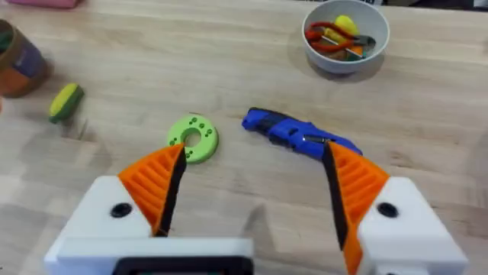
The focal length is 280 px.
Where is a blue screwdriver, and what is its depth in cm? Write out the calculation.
Position in the image: (296, 137)
Opposite edges: (296, 152), (308, 122)
Span in pixels = sqrt((308 - 296)**2 + (152 - 122)**2) = 32 px
Real span ~ 5.4 cm
Depth = focal length * real span / span in pixels = 280 * 5.4 / 32 = 47.2 cm
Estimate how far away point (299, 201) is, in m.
0.454
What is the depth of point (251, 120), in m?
0.485
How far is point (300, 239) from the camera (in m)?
0.431
